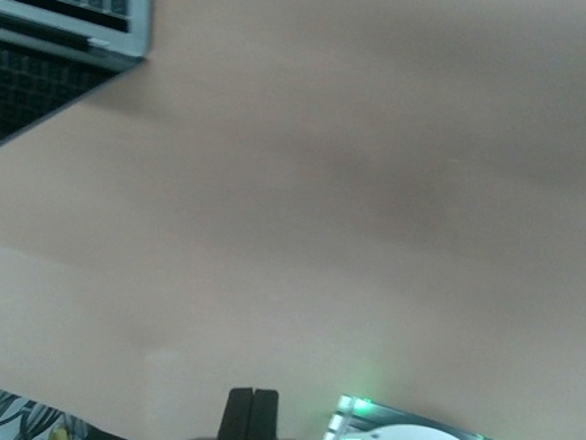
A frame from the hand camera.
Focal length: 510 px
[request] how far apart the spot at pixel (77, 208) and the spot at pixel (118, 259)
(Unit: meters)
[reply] It comes to 0.068 meters.
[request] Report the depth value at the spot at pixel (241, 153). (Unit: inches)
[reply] Somewhere near 17.1 inches.
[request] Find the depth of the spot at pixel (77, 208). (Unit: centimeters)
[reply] I'd say 51.2 centimeters.
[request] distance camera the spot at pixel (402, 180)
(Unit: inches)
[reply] It's 16.3 inches away.
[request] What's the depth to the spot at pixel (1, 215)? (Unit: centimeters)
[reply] The depth is 54.4 centimeters.
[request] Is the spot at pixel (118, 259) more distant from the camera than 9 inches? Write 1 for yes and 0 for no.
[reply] 1
